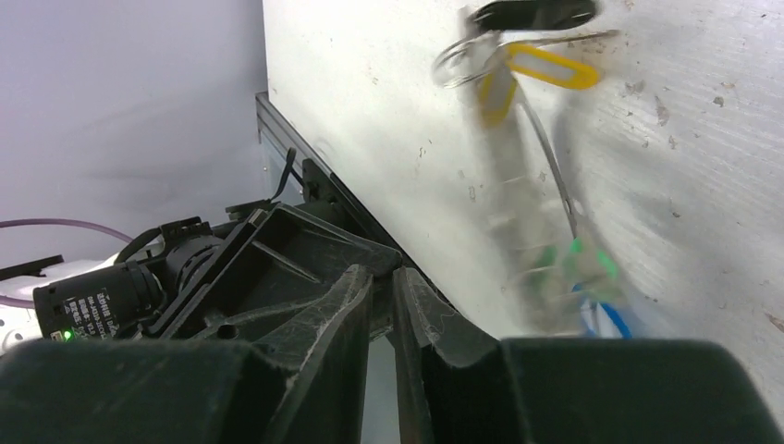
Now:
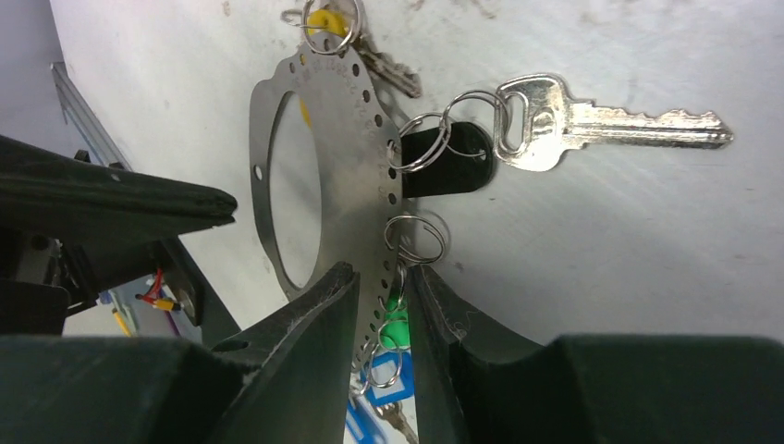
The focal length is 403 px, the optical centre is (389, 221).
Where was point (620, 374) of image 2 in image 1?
on the gripper
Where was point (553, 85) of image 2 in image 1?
out of view
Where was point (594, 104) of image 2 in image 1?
out of view
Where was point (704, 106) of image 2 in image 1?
out of view
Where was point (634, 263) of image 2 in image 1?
out of view
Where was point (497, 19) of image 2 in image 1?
out of view
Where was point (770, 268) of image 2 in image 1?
out of view
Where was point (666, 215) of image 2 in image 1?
out of view
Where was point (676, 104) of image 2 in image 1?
out of view
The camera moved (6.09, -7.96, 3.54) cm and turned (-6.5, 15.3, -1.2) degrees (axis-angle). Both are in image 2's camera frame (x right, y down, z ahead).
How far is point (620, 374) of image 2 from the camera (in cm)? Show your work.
Match in image 1: it moves with the camera, so can't triangulate
Depth by eye ≈ 3.2 cm
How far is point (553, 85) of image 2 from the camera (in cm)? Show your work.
Match in image 1: out of view, so can't triangulate
Depth by eye ≈ 10.1 cm
